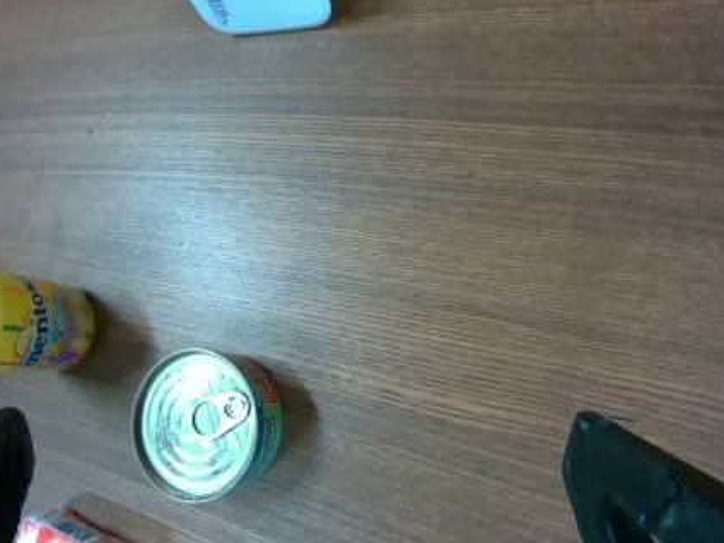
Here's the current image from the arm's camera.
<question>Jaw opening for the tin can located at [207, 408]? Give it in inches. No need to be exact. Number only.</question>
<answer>3</answer>
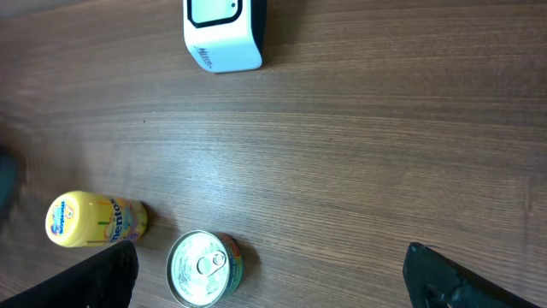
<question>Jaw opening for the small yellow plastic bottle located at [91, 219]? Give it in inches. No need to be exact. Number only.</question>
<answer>2</answer>
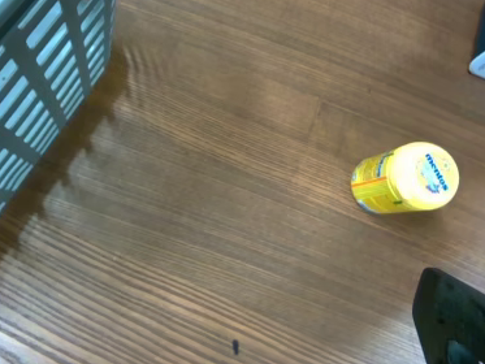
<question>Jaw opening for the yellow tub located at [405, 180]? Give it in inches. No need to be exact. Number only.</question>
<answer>2</answer>
